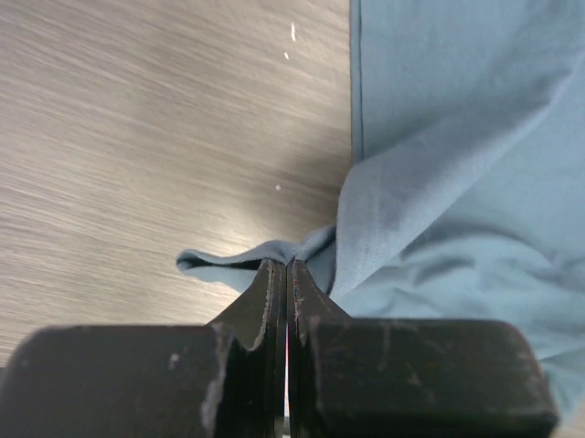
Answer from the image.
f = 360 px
The surface at (520, 102) and the surface at (398, 260) are 0.169 meters apart.
Along the camera's viewing axis, the surface at (398, 260) is 0.317 meters out.
The surface at (286, 135) and the surface at (307, 305) sit about 0.215 meters from each other.
